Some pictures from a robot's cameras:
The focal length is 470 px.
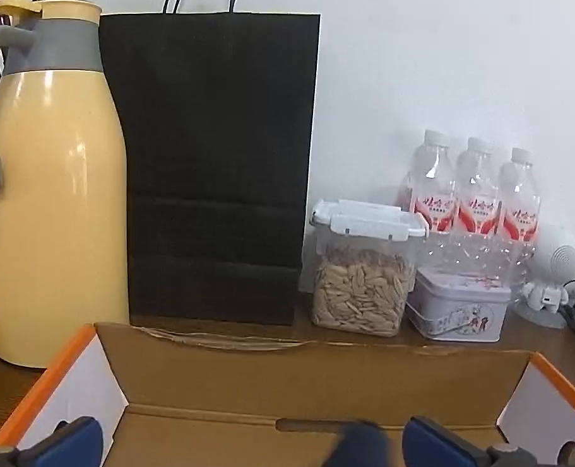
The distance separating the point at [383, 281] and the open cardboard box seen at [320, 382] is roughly 19 centimetres.
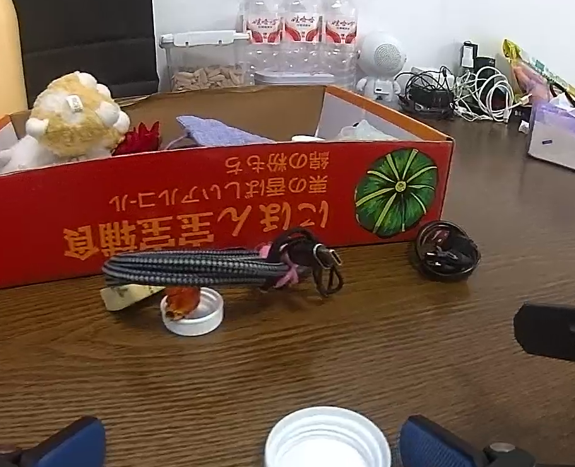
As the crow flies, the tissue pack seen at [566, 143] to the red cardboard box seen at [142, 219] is 54 centimetres.
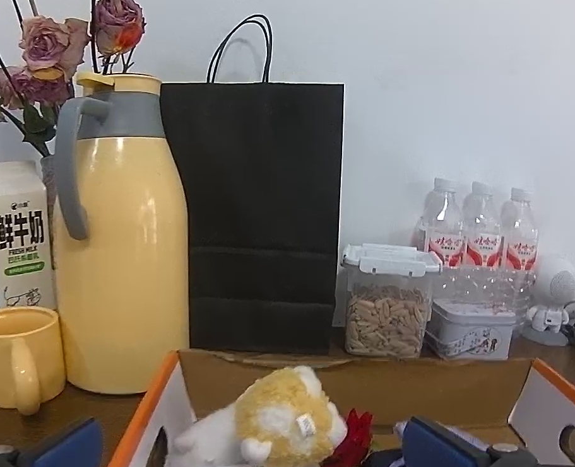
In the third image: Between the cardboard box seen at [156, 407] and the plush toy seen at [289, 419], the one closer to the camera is the plush toy.
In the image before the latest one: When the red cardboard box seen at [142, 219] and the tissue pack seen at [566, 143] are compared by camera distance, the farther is the tissue pack.
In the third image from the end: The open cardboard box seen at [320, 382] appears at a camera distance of 31 centimetres.
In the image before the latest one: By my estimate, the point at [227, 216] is 27 centimetres from the camera.
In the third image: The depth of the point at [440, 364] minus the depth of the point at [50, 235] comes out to -14 centimetres.
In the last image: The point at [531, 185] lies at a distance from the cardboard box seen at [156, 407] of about 64 centimetres.
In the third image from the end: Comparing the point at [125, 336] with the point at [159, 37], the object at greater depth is the point at [159, 37].
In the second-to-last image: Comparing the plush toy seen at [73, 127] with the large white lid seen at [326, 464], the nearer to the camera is the large white lid.
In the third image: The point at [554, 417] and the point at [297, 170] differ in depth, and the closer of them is the point at [554, 417].
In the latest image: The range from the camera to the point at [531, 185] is 68 centimetres.
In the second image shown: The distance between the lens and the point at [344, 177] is 28 centimetres.
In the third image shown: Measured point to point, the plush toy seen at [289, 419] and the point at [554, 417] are 25 centimetres apart.
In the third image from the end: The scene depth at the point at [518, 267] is 58 centimetres.
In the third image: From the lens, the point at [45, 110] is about 52 centimetres away.
